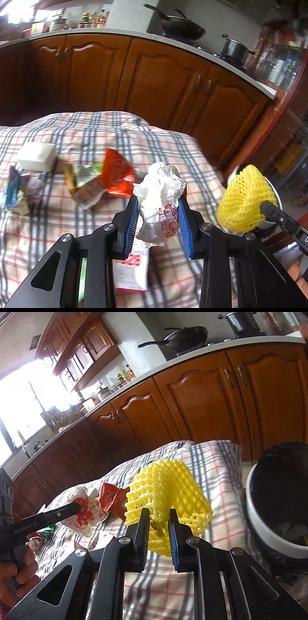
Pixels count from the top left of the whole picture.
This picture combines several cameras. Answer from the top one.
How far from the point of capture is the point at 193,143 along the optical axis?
0.430 m

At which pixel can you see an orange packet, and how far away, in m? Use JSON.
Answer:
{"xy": [117, 174], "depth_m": 0.215}

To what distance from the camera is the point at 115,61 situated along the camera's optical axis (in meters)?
0.709

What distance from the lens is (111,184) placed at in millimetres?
207

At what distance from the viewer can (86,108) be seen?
0.912m

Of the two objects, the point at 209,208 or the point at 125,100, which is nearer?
the point at 209,208

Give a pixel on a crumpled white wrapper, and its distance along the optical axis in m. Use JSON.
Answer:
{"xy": [160, 201], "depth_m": 0.102}

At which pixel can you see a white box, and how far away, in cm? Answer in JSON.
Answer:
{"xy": [36, 159], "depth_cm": 20.8}

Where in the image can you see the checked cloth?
(37,237)

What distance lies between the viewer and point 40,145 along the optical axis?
0.759 feet

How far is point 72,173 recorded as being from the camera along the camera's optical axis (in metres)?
0.212

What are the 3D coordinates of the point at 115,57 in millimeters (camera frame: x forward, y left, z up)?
(690, 221, 552)

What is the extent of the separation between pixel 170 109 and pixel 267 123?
64.7 centimetres

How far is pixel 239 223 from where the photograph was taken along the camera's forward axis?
0.163m

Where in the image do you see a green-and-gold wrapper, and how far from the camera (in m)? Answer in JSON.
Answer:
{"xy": [85, 182], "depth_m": 0.207}

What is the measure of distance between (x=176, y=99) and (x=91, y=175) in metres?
0.736

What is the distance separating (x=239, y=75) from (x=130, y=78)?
627 millimetres

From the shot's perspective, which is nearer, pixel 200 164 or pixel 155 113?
pixel 200 164

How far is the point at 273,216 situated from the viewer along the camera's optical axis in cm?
12.3

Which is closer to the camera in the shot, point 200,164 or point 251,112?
point 200,164

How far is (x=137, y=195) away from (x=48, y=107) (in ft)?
3.973

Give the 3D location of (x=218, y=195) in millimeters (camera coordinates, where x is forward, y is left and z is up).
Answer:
(295, -142, -91)
